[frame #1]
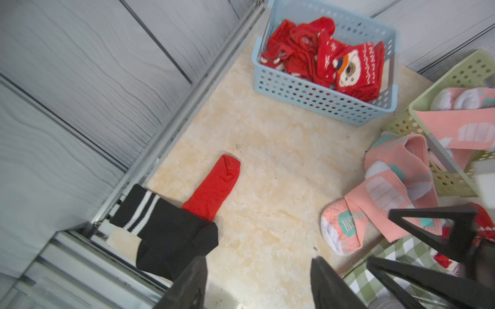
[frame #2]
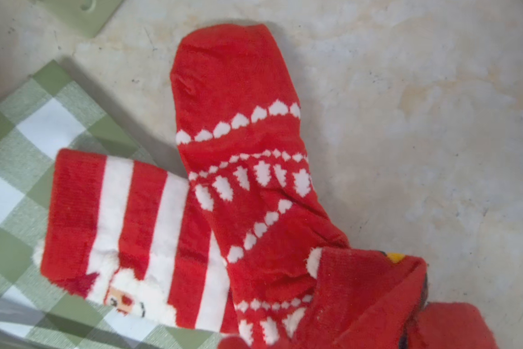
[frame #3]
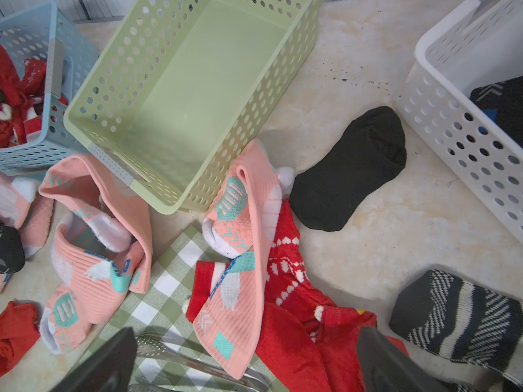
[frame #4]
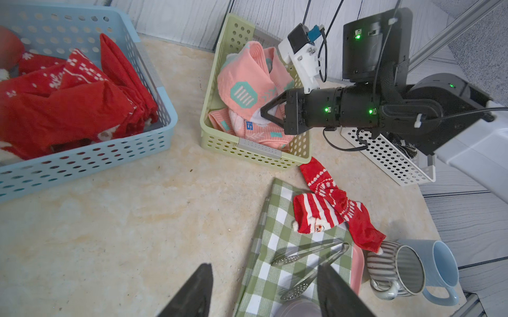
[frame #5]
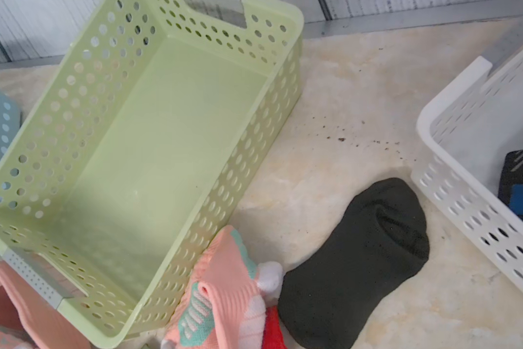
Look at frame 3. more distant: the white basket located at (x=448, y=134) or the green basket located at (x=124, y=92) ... the green basket
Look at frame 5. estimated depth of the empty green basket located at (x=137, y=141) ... 372 millimetres
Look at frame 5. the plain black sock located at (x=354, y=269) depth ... 277 millimetres
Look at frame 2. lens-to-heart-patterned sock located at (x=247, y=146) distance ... 166 millimetres
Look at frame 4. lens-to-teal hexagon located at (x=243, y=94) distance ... 316 millimetres
